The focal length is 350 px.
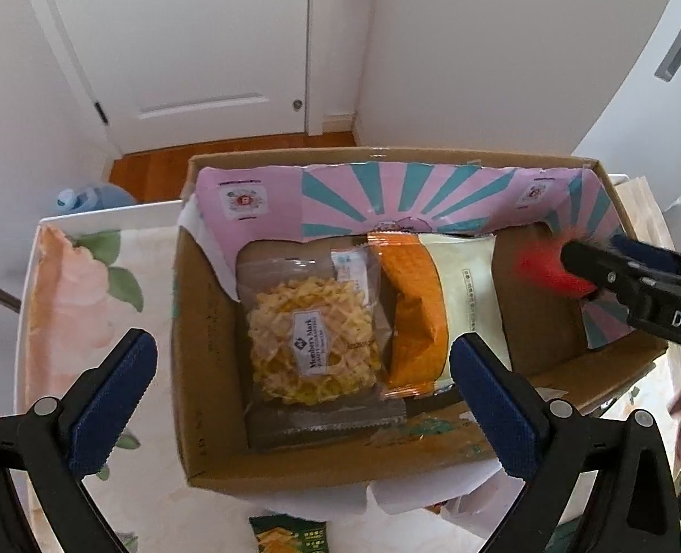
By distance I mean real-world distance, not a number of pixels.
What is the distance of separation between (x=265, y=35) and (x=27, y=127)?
29.36 inches

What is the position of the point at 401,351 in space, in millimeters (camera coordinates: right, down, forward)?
(42, 51, 231)

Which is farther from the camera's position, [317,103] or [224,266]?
[317,103]

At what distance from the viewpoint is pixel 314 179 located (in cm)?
20.2

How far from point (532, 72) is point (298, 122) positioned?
1.018 metres

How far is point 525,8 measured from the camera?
30.0 cm

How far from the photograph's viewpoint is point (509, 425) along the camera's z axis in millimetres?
76

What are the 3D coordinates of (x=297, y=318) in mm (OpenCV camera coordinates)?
(-27, 27, 220)

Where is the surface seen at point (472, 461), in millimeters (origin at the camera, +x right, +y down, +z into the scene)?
(64, 88, 140)

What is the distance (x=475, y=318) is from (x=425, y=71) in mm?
617

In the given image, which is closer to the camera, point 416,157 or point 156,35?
point 416,157

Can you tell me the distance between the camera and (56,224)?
222mm

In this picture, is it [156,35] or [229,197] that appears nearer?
[229,197]

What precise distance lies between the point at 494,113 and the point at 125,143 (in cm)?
126.1

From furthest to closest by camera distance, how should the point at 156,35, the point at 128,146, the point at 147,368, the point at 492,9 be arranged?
the point at 128,146 → the point at 156,35 → the point at 492,9 → the point at 147,368

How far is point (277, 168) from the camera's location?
0.190 metres

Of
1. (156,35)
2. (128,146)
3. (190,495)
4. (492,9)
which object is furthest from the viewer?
(128,146)

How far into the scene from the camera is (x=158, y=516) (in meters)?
0.186

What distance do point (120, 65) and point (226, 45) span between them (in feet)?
1.149

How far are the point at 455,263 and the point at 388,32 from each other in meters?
0.819

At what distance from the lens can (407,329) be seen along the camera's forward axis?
234mm

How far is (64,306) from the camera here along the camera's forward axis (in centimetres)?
22.9

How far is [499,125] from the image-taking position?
0.444 meters
